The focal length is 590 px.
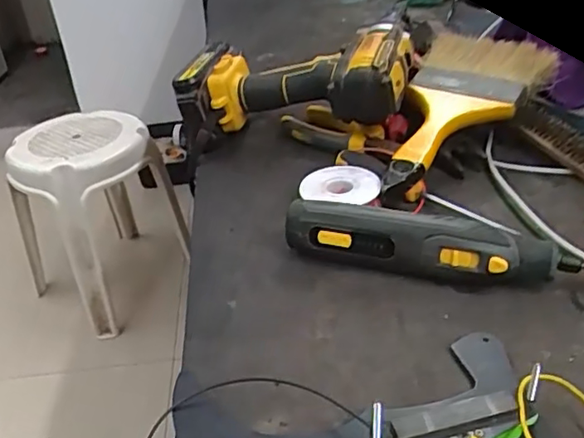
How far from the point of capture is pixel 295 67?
1.841 ft

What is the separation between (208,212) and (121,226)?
1343 millimetres

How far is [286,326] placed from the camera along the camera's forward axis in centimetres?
36.5

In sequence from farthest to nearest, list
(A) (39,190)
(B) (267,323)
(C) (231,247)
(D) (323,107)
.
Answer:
(A) (39,190)
(D) (323,107)
(C) (231,247)
(B) (267,323)

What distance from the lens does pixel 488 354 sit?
1.083 feet

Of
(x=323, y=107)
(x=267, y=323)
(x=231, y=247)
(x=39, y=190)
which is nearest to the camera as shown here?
(x=267, y=323)

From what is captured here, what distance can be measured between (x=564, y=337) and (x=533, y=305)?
3.3 cm

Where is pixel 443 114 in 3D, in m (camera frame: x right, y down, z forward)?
(0.130, -0.090, 0.509)

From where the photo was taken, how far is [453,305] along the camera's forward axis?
371 millimetres

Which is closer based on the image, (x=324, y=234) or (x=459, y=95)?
(x=324, y=234)

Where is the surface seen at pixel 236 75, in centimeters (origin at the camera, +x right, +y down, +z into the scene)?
(-5.4, -13.9, 57.8)

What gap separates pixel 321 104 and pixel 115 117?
3.419 feet

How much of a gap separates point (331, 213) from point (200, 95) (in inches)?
8.55

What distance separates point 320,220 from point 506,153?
9.51 inches

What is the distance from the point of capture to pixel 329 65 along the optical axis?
1.830ft

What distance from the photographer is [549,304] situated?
361 mm

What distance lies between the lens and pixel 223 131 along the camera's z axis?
57.8cm

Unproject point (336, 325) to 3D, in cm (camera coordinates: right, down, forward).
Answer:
(2.7, 6.5, 36.2)

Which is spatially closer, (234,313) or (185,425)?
(185,425)

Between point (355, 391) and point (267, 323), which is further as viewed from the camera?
point (267, 323)

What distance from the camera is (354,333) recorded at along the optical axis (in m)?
0.355

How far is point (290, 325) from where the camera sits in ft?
1.199

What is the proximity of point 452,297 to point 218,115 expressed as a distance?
29.2 centimetres
